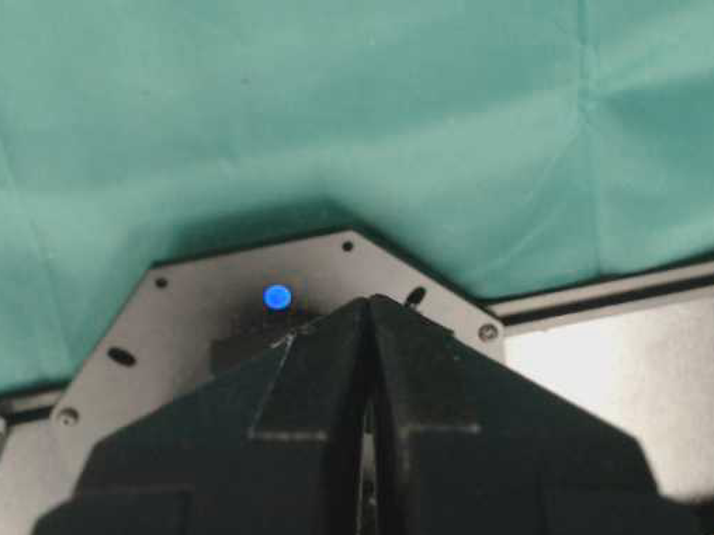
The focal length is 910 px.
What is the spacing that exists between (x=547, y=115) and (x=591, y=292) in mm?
84

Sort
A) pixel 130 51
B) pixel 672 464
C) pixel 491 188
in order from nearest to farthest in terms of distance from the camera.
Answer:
pixel 130 51
pixel 491 188
pixel 672 464

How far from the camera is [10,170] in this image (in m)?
0.342

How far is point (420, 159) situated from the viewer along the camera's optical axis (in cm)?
36.2

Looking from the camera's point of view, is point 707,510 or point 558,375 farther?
point 707,510

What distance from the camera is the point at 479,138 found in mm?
362

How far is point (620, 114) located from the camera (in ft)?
1.200

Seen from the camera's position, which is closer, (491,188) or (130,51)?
(130,51)

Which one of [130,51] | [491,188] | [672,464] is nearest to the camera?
[130,51]

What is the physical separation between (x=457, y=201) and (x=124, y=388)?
0.155 m

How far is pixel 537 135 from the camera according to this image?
0.365 metres

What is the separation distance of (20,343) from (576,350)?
0.784ft

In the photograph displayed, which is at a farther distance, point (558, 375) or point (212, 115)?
point (558, 375)

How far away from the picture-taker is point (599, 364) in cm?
41.6

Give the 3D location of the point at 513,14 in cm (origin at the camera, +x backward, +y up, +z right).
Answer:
(-34.3, 9.5, 5.9)

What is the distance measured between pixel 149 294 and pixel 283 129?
0.270 feet

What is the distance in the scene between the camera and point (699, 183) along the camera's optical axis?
38.4 cm

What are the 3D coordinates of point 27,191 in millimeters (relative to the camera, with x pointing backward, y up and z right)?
(-347, 29, -124)

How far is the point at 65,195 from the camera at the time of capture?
350 mm

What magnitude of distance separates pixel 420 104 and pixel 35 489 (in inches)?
9.29

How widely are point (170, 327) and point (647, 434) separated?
0.233 m

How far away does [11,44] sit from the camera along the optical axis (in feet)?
1.062

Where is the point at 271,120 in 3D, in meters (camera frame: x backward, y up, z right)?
(-0.348, 0.056, -0.032)
